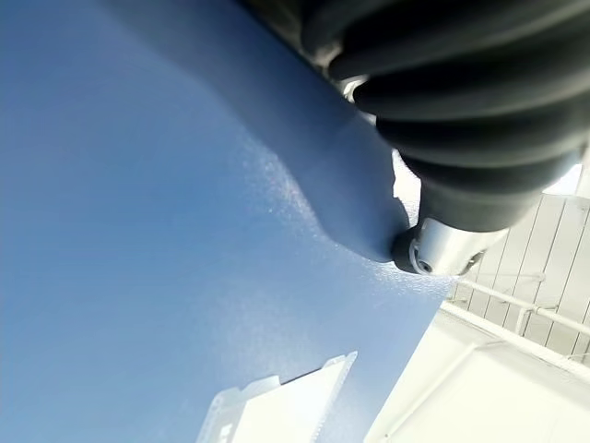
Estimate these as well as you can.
depth of point [317, 375]
I need it in centimetres.
Answer:
11.8
Can you tell how far point [92, 161] is from the camera? I need it in centimetres.
Answer:
5.1
Give the depth of point [273, 298] relative to the camera. I need it in centimetres.
Answer:
8.8
quick check: point [365, 367] or point [280, 97] closer to cam?
Answer:
point [280, 97]
